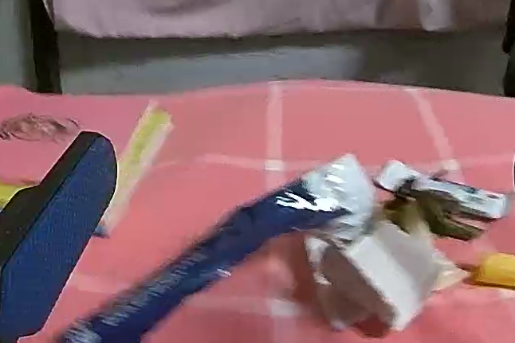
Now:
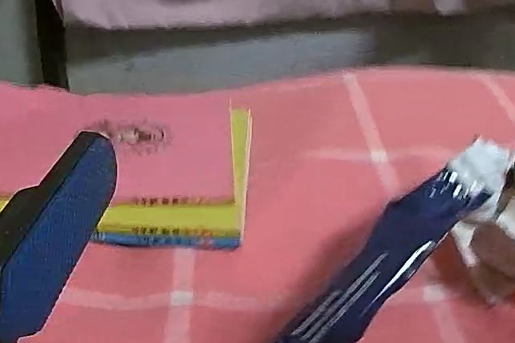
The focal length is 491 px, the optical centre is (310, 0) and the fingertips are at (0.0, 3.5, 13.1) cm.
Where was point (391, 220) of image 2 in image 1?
[233, 226]
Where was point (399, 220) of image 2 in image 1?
[239, 227]
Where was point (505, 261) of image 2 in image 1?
[348, 286]
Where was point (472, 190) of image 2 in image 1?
[328, 206]
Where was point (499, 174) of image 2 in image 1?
[374, 191]
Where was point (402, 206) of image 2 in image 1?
[245, 213]
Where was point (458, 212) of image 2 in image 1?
[302, 227]
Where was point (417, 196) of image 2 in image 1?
[265, 205]
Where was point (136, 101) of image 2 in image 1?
[68, 99]
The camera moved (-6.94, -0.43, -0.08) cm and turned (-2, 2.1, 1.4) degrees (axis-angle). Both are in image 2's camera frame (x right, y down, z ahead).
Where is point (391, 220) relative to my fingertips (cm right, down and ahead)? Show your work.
Same point in image 1: (233, 226)
Lens distortion: too large to triangulate
Depth by eye ≈ 17.9 cm
Right of the camera ≈ 3.2 cm
Down from the camera ≈ 8.8 cm
From the fingertips = (right, down, depth) - fingertips = (3.2, 8.8, 17.9) - (0.0, 3.5, 13.1) = (3.2, 5.3, 4.8) cm
Is that point where the fingertips would close? no
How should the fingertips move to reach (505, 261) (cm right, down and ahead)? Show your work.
Same point in image 1: (348, 286)
Lens distortion: too large to triangulate
Depth by eye ≈ 17.0 cm
Right of the camera ≈ 8.0 cm
Down from the camera ≈ 10.8 cm
From the fingertips = (right, down, depth) - fingertips = (8.0, 10.8, 17.0) - (0.0, 3.5, 13.1) = (8.0, 7.3, 3.9) cm
Is that point where the fingertips would close? no
